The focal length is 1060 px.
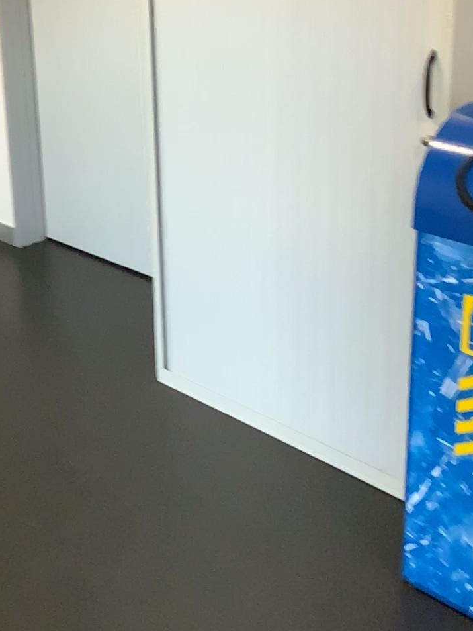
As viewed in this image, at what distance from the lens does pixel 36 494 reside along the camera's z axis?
279cm

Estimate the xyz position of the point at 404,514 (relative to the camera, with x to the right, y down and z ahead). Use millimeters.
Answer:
(381, 448, 2484)

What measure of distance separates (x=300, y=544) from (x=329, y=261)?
0.69 metres

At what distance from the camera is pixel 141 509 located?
274cm

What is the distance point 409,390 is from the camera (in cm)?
242

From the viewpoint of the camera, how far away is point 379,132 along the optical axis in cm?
248

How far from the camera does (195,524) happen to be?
2.69 m

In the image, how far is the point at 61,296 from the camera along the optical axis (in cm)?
395

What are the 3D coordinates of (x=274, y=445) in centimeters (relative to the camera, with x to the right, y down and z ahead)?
(11, 36, 302)

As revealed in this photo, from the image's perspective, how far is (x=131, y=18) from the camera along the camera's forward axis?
368cm

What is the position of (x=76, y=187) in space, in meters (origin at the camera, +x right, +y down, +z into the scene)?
(-0.65, -0.52, 4.27)

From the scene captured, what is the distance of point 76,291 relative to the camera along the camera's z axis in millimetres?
4000

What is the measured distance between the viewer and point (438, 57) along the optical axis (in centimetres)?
226
